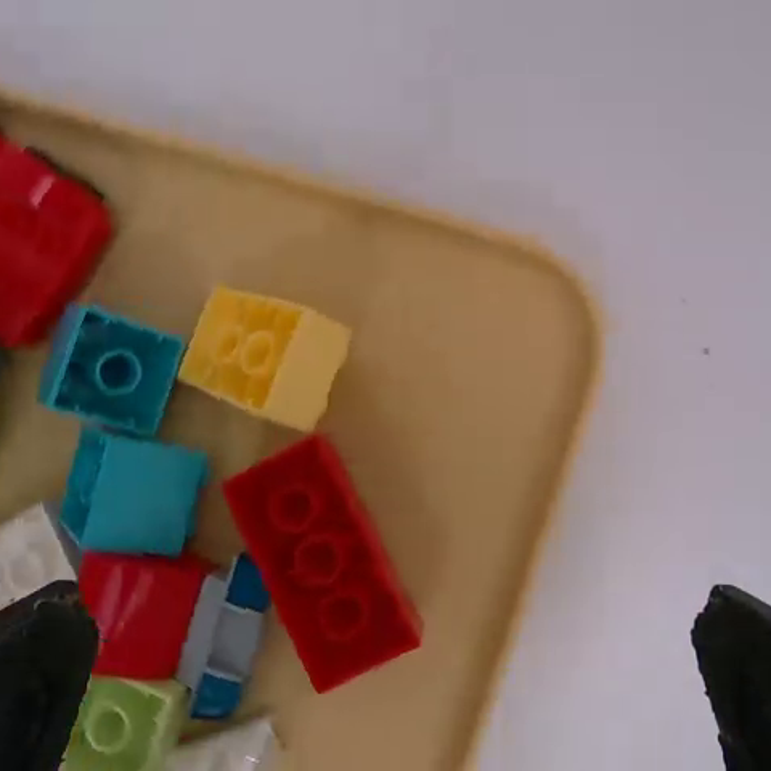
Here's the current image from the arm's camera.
[request] Say whether the yellow block at (265,354) is less than 3in from the pincer tips. Answer yes or no.
[reply] no
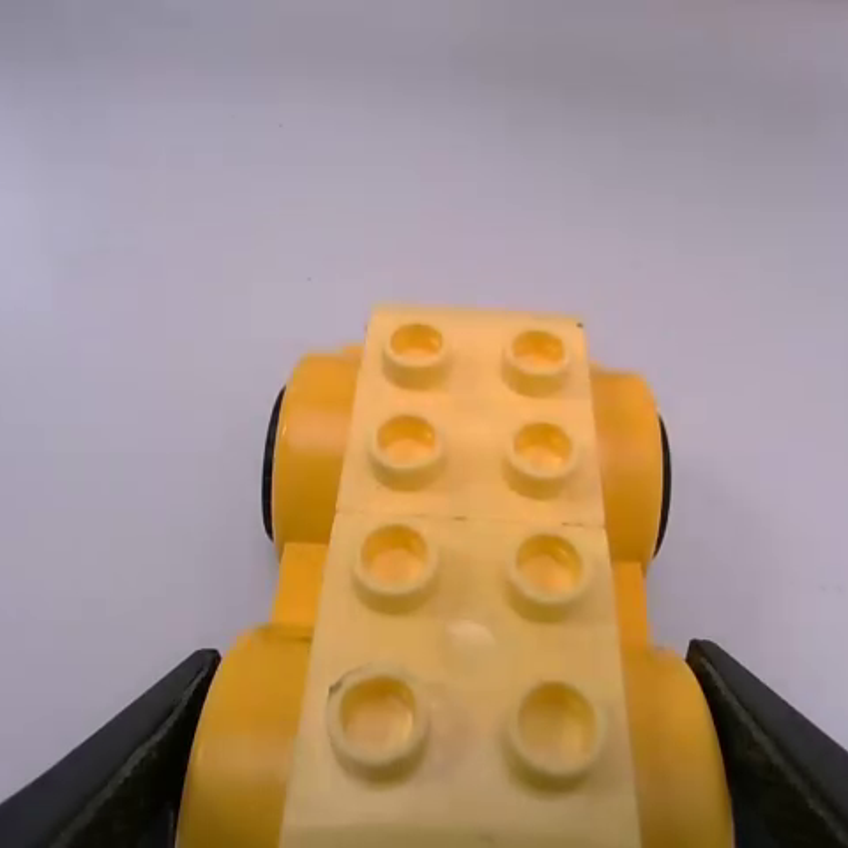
[request] Say whether the pale yellow block at (470,645) is less than 1.9in from the pincer tips. Answer yes or no.
[reply] yes
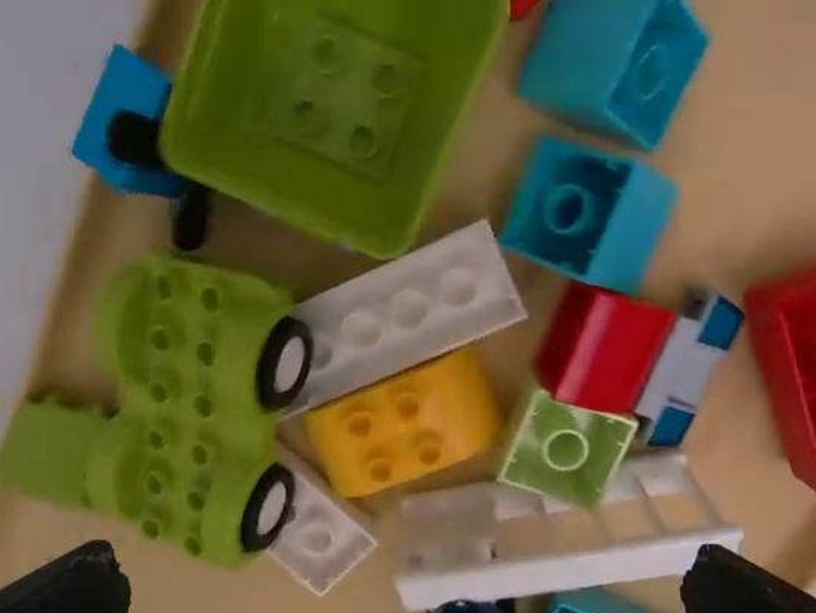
[request] Say whether the dark-rimmed wheel at (272,497) is less than 3in from the pincer tips. Answer yes or no.
[reply] no
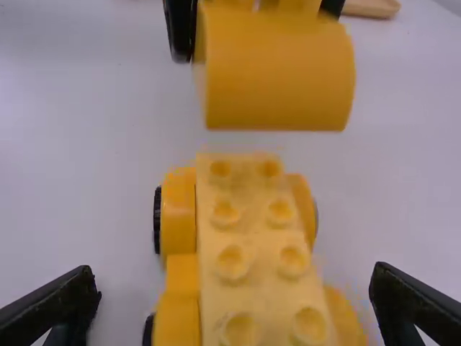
[request] Say whether the block at (263,298) is less than 2in from the pincer tips. Answer yes or no.
[reply] yes
